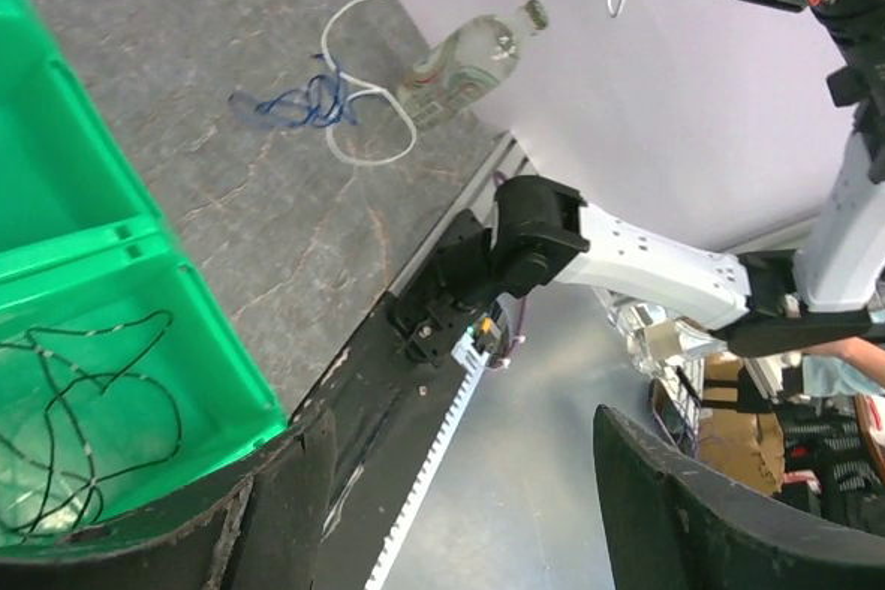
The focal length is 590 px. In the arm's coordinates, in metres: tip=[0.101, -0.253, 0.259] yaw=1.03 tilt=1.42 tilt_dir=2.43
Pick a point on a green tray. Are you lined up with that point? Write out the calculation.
Green tray: at (123, 385)
Going straight down, the gripper lands at: (106, 534)
Error right in the picture ≈ -0.012 m (measured in the arm's xy plane; from this camera angle, the point appears right of the landing spot)
Error up in the picture ≈ 0.079 m
Picture right, in the arm's axes = (cos(yaw), sin(yaw)) = (cos(1.03), sin(1.03)) = (0.515, 0.857)
Picture up, in the arm's axes = (-sin(yaw), cos(yaw)) = (-0.857, 0.515)
Move = error right × picture right + error up × picture up = -0.012 × (0.515, 0.857) + 0.079 × (-0.857, 0.515) = (-0.074, 0.030) m
Target = tip + move = (0.101, -0.253) + (-0.074, 0.030) = (0.027, -0.223) m
Distance to move = √((-0.074)² + 0.030²) = 0.080 m
Lined up (within 0.02 m)? 0.080 ≥ 0.02, so no
